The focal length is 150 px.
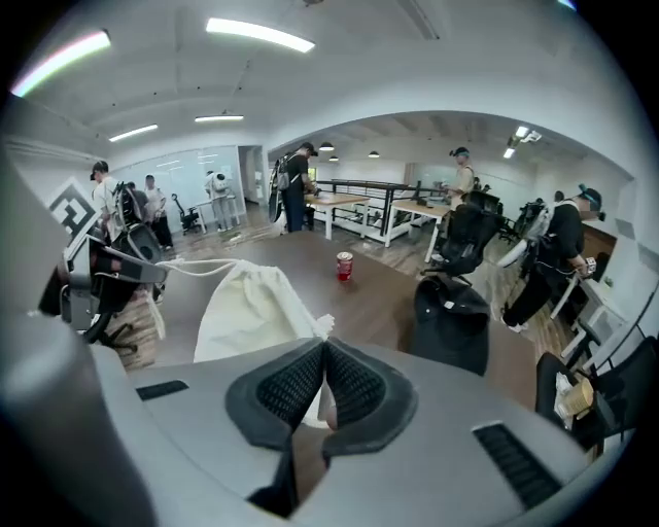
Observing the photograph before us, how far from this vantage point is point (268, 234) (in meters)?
3.015

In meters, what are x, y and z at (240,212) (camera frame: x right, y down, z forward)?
(-2.959, -1.645, 4.747)

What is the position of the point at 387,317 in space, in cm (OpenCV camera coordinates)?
(15.7, 14.8, 37.8)

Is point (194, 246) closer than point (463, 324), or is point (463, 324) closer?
point (463, 324)

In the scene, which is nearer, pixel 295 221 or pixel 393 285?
pixel 393 285

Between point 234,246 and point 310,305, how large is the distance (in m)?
2.677

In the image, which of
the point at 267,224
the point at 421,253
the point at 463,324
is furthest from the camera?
the point at 267,224

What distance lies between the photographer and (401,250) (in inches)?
94.76

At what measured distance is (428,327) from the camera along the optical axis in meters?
0.323

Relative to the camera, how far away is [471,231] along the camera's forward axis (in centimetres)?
113.9

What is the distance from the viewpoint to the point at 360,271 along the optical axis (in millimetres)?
569

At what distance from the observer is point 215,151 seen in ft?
11.394

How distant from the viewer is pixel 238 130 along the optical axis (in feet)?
11.424

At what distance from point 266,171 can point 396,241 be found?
479.0 cm

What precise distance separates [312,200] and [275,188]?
54.4 cm

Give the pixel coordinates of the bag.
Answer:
(250, 307)

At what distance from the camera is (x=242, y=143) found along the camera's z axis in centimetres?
381.0

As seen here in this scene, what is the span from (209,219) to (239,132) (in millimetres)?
2850
